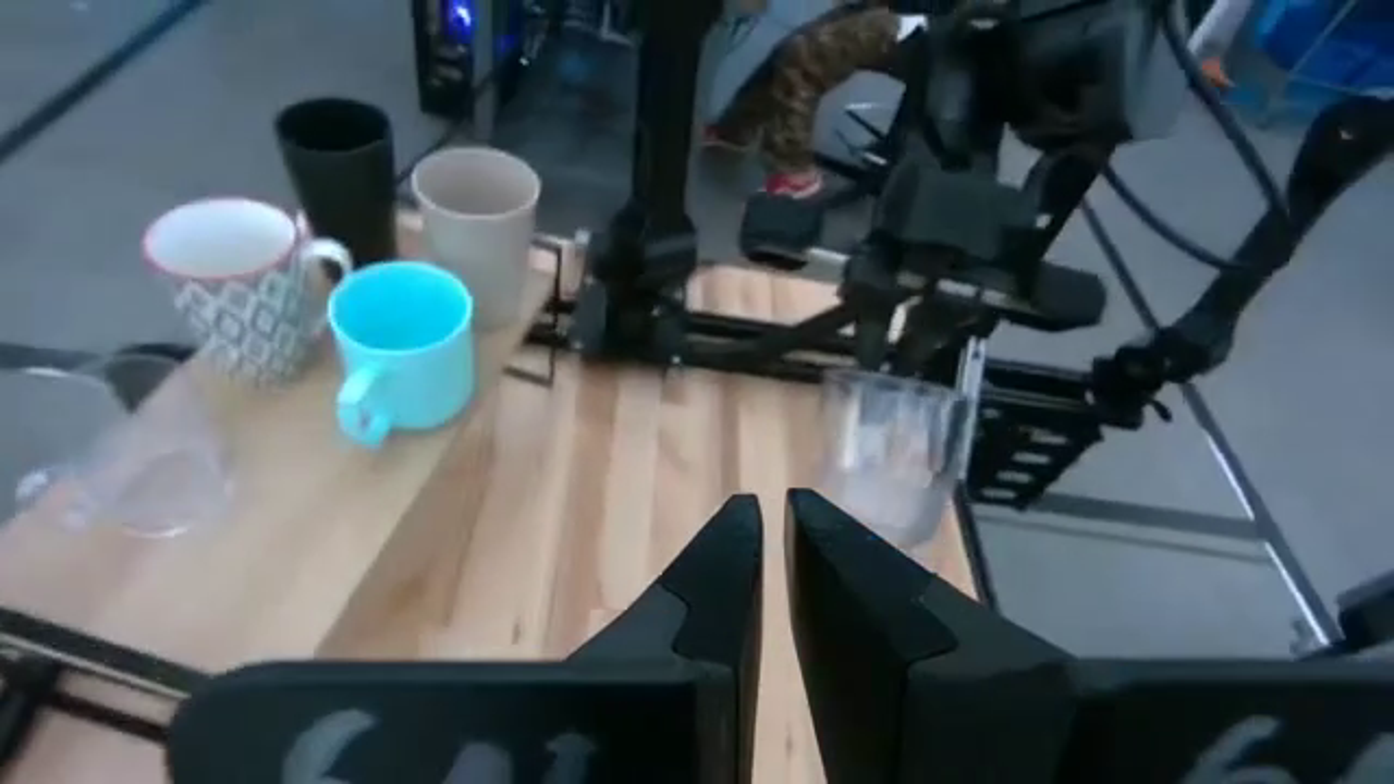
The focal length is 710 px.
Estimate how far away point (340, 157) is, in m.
0.483
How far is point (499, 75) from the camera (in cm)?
240.6
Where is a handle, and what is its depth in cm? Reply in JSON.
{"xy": [364, 423], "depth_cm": 44.1}
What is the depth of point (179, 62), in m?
2.420
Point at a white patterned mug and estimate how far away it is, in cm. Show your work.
Pixel: (229, 249)
Edge pixels: (202, 345), (272, 207)
Apparent size = sqrt((272 - 202)^2 + (345 - 207)^2) = 155 px
True size ≈ 10.1 cm
Distance = focal length * true size / apparent size = 710 * 10.1 / 155 = 46.3 cm
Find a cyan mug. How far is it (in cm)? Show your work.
Pixel: (399, 303)
Edge pixels: (398, 261), (405, 427)
Apparent size = sqrt((405 - 398)^2 + (427 - 261)^2) = 166 px
True size ≈ 11.2 cm
Distance = focal length * true size / apparent size = 710 * 11.2 / 166 = 47.9 cm
